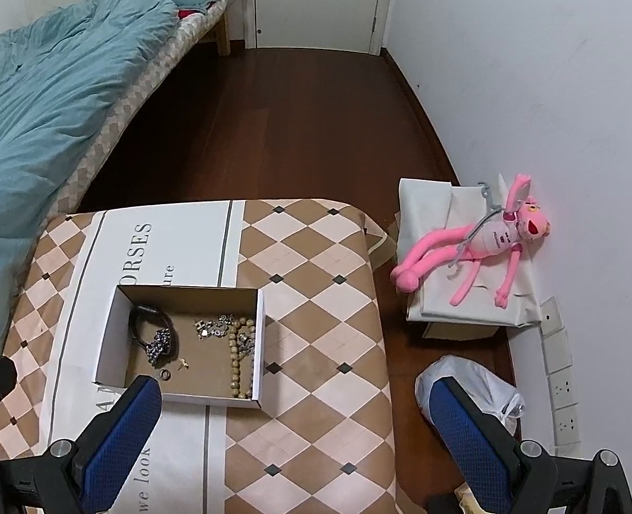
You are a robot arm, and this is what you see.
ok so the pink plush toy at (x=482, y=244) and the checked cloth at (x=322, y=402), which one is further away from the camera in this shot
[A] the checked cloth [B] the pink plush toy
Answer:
[B]
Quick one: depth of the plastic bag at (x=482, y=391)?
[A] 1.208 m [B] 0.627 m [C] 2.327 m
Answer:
[B]
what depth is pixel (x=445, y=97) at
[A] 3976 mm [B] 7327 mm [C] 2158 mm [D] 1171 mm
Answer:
[D]
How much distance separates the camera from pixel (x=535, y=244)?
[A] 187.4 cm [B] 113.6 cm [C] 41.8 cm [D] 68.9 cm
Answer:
[D]
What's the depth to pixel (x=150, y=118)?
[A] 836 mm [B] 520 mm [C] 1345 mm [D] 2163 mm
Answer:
[C]
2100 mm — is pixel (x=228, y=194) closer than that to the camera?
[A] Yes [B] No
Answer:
[A]
